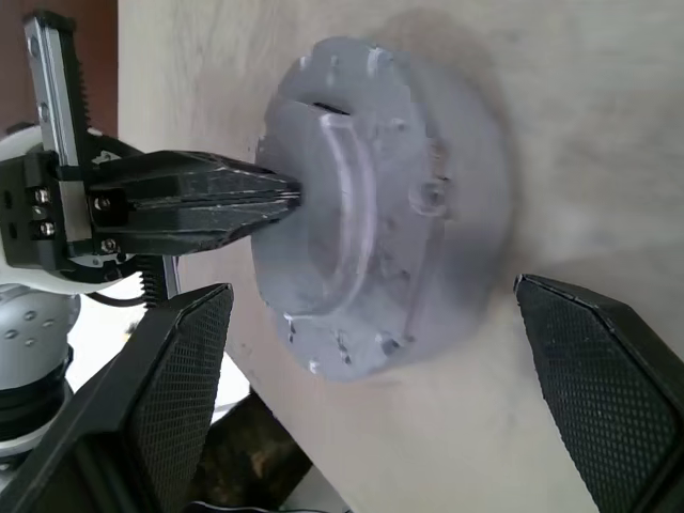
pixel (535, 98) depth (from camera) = 4 inches.
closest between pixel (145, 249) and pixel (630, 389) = Pixel (630, 389).
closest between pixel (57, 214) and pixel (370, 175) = Pixel (370, 175).
